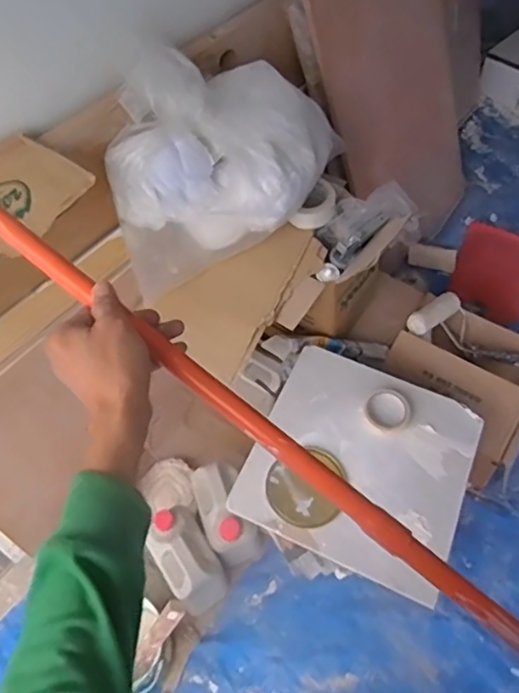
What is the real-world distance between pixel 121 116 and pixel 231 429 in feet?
2.539

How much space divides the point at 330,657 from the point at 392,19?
1668 mm

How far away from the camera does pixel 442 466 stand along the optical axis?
1.274 metres

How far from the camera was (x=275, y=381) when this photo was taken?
1.539 m

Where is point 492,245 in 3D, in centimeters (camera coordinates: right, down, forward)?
(78.7, -34.1, 202.3)

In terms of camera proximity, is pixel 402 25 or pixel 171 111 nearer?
pixel 171 111

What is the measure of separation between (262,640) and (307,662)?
0.110m

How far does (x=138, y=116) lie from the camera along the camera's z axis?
1141 mm

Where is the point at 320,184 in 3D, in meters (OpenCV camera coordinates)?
(0.139, -0.367, 1.354)

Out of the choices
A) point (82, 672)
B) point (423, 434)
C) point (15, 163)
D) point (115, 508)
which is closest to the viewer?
point (82, 672)

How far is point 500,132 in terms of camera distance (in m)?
2.403

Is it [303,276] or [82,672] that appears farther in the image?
[303,276]

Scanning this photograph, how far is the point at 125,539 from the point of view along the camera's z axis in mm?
412

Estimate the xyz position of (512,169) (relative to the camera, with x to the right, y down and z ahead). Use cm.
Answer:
(98.4, -68.7, 229.3)

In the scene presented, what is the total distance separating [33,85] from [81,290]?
0.803 metres

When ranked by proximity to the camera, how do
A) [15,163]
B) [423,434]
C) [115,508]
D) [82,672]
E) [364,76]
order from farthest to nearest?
1. [364,76]
2. [423,434]
3. [15,163]
4. [115,508]
5. [82,672]

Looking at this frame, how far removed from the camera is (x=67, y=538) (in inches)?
15.46

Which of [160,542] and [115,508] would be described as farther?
[160,542]

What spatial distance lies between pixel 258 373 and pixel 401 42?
109.9 cm

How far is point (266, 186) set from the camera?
3.759ft

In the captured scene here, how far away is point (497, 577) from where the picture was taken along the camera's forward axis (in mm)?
1485

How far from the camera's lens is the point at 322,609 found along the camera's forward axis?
57.21 inches

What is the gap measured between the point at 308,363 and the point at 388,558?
42.4 cm
